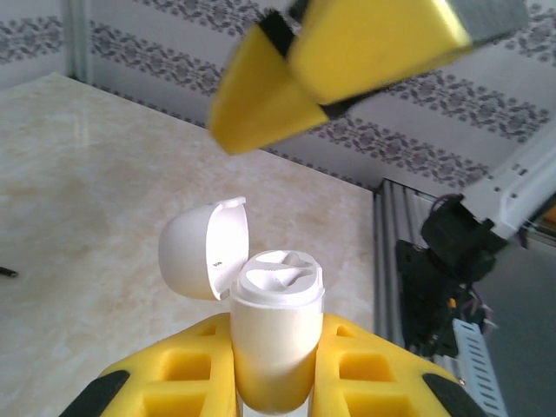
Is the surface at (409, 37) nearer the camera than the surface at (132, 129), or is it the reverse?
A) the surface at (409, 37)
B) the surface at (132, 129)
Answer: A) the surface at (409, 37)
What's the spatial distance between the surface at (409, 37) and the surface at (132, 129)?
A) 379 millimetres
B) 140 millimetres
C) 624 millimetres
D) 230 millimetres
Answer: C) 624 millimetres
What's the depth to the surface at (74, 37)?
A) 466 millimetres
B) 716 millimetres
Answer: B) 716 millimetres
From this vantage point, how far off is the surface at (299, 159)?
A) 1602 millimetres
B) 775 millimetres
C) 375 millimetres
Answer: B) 775 millimetres
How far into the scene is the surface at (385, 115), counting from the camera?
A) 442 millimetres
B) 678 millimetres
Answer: B) 678 millimetres
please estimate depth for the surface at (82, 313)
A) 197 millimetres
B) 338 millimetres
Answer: B) 338 millimetres
